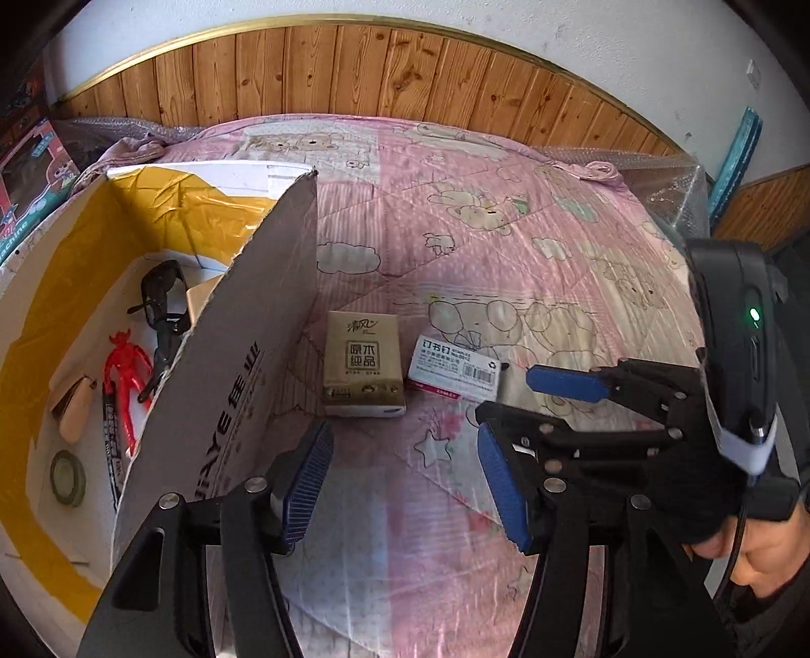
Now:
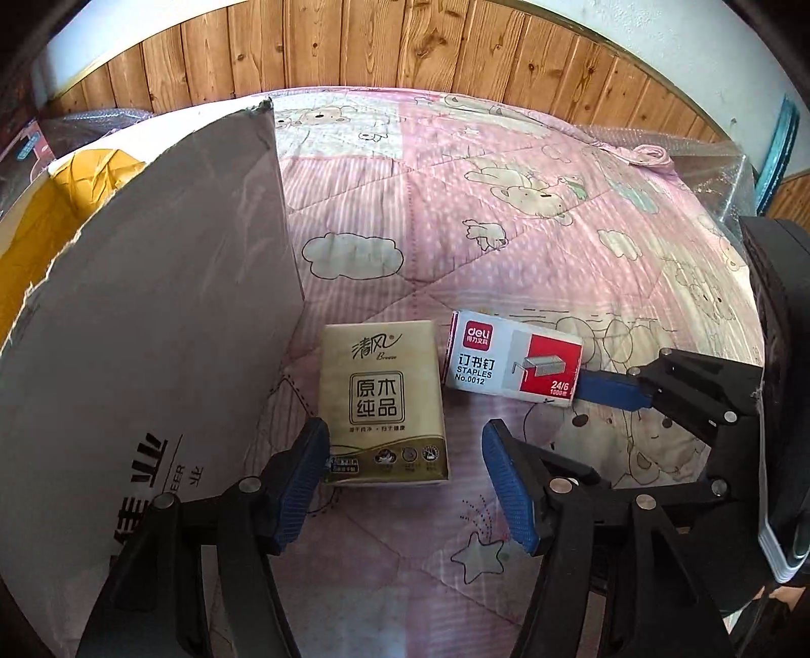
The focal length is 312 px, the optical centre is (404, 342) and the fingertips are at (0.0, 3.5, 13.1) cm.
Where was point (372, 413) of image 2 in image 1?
[360, 363]
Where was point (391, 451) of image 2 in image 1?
[371, 385]
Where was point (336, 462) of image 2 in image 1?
[336, 392]
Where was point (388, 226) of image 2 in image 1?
[369, 237]
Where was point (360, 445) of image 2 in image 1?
[352, 381]
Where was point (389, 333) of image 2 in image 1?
[370, 319]
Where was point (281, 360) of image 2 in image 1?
[303, 324]
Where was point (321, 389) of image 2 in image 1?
[327, 348]
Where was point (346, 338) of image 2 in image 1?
[343, 319]
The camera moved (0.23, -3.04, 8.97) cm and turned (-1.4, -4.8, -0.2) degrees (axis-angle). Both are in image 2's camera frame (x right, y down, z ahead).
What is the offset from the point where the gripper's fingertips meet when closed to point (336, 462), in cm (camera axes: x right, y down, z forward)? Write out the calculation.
In image 1: (336, 392)
Lens distortion: too large to triangulate
Estimated depth ~ 11.1 cm
Right of the camera ~ -2.6 cm
Down from the camera ~ 4.6 cm
Offset = (right, down, depth) - fingertips = (-2.6, 4.6, 11.1) - (0.0, 3.5, 13.1) = (-2.6, 1.1, -2.0) cm
Would the fingertips close on that exact spot? maybe
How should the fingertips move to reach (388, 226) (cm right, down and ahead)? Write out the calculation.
In image 1: (369, 237)
Lens distortion: small
With the camera's turn undone = (369, 237) rotated by (1.4, 4.8, 0.2) degrees = (395, 229)
Shift in x = 395 - 388 = 7 px, too small to triangulate
Estimated depth ~ 21.2 cm
Right of the camera ~ -1.1 cm
Down from the camera ~ -8.3 cm
Offset = (right, down, depth) - fingertips = (-1.1, -8.3, 21.2) - (0.0, 3.5, 13.1) = (-1.1, -11.8, 8.1) cm
Would the fingertips close on that exact spot? no
